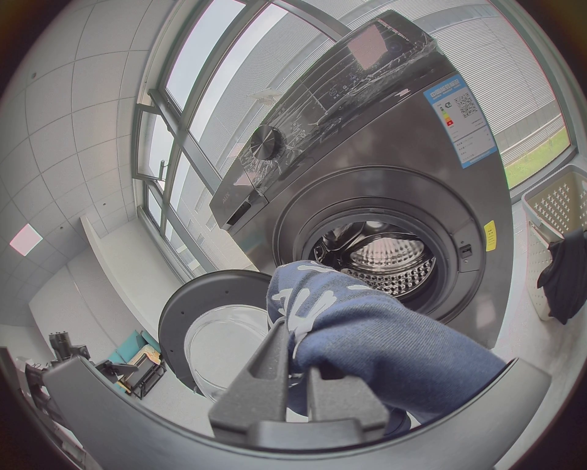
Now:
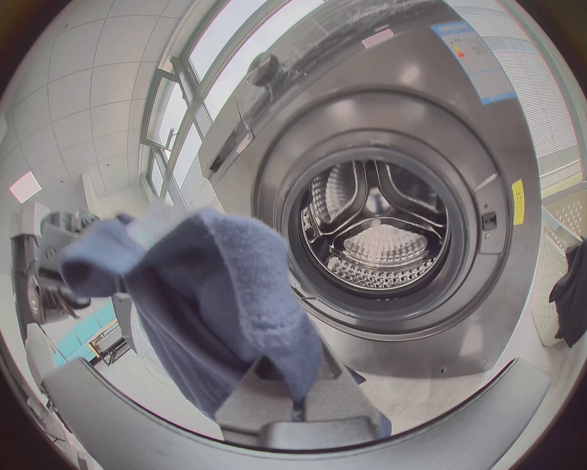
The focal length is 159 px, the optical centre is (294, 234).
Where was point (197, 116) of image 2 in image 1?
[185, 145]
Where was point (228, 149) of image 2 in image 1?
[244, 209]
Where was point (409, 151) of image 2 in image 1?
[399, 213]
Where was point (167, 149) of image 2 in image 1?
[160, 179]
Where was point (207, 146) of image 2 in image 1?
[220, 202]
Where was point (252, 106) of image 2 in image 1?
[262, 178]
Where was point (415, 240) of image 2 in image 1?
[413, 246]
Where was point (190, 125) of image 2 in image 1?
[179, 154]
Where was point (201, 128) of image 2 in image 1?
[190, 156]
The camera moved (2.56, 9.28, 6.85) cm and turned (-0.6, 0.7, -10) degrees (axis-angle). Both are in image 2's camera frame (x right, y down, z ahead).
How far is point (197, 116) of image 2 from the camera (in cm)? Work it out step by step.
In image 1: (185, 145)
Lens distortion: too large to triangulate
Depth ≈ 117.4 cm
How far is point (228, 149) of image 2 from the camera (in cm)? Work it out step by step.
In image 1: (244, 209)
Lens distortion: too large to triangulate
Depth ≈ 28.8 cm
